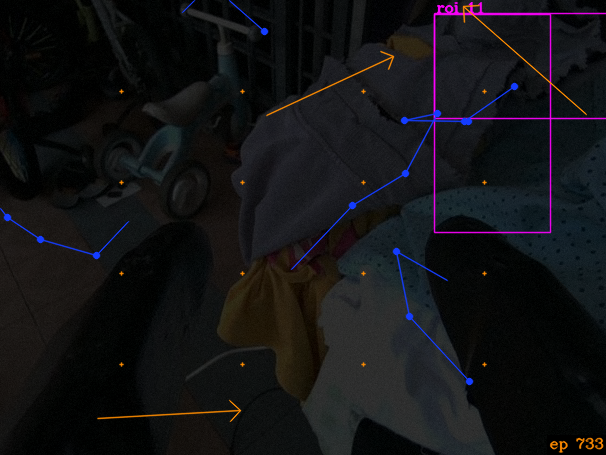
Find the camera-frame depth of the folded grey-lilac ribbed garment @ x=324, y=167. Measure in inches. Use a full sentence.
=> Relative to the camera, the folded grey-lilac ribbed garment @ x=324, y=167 sits at a depth of 11.6 inches.
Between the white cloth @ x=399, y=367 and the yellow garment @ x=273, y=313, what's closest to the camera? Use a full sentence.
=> In the depth comparison of the white cloth @ x=399, y=367 and the yellow garment @ x=273, y=313, the closer one is the white cloth.
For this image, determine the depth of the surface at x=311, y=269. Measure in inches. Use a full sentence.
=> The photo places the surface at x=311, y=269 at a depth of 12.4 inches.
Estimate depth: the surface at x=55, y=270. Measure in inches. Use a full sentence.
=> The photo places the surface at x=55, y=270 at a depth of 41.2 inches.
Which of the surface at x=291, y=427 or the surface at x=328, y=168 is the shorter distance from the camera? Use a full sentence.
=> Between the surface at x=291, y=427 and the surface at x=328, y=168, the one more in the foreground is the surface at x=328, y=168.
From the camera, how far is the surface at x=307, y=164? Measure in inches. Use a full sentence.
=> The range from the camera to the surface at x=307, y=164 is 11.8 inches.
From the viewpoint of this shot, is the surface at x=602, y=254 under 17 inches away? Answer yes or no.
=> Yes
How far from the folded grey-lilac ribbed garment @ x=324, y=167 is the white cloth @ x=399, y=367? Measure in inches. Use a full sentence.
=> The distance of the white cloth @ x=399, y=367 from the folded grey-lilac ribbed garment @ x=324, y=167 is about 5.6 inches.
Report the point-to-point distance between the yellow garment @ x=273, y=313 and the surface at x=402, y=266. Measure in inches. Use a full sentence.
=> The real-world distance between the yellow garment @ x=273, y=313 and the surface at x=402, y=266 is approximately 5.7 inches.
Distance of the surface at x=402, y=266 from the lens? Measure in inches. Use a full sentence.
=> The surface at x=402, y=266 sits 8.6 inches from the camera.
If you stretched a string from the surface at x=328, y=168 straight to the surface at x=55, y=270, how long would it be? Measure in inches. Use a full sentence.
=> The Euclidean distance from the surface at x=328, y=168 to the surface at x=55, y=270 measures 38.9 inches.
